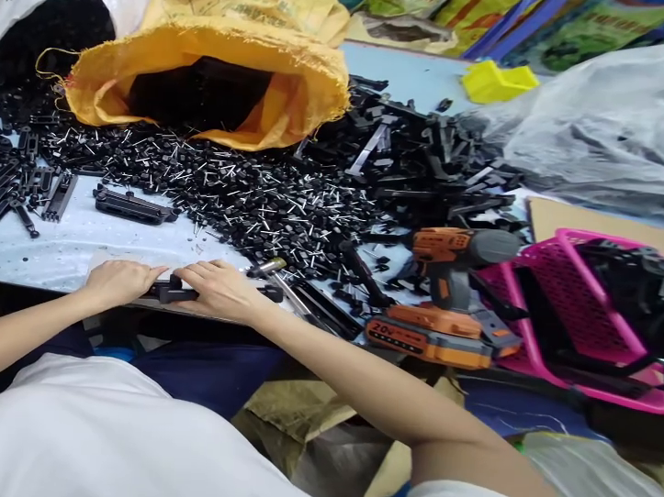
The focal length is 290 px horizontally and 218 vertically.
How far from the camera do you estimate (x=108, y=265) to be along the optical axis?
32.9 cm

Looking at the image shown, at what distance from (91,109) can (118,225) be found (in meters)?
0.304

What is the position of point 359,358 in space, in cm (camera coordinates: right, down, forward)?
(2.3, 15.3, 40.7)

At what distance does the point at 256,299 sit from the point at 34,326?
268 millimetres

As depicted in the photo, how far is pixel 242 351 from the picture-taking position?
0.551m

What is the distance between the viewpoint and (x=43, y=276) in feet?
1.090

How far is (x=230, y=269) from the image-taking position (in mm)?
409

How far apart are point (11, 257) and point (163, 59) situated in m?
0.534

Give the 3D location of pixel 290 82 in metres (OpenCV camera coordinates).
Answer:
(-0.042, -0.353, 0.516)

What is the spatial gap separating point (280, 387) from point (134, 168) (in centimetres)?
76.7

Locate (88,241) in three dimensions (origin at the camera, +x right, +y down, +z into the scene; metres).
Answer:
(-0.355, -0.006, 0.395)

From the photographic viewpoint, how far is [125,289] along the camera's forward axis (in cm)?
32.7

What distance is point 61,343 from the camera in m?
0.392

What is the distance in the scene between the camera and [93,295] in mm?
299

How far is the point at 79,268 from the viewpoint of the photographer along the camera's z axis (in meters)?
0.371

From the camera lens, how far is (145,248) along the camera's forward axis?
1.489 feet
